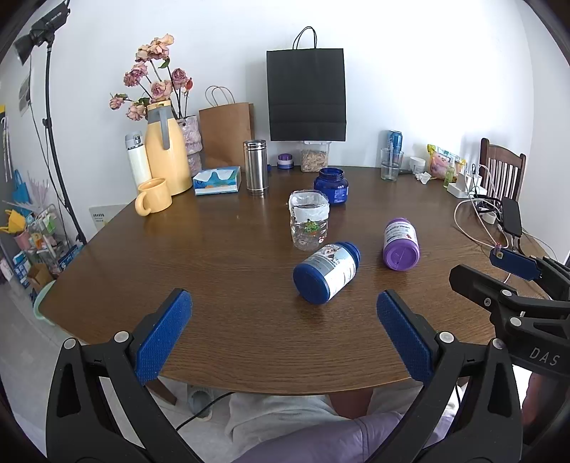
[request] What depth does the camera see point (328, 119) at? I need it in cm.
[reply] It's roughly 62.6 cm from the lens.
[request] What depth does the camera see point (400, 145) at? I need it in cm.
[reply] It's roughly 72.4 cm from the lens.
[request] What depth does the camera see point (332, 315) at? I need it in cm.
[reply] It's roughly 27.1 cm from the lens.
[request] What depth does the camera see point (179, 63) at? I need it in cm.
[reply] It's roughly 62.3 cm from the lens.
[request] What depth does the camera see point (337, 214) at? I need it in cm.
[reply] It's roughly 50.1 cm from the lens.
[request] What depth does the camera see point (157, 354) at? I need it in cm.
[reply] It's roughly 6.5 cm from the lens.
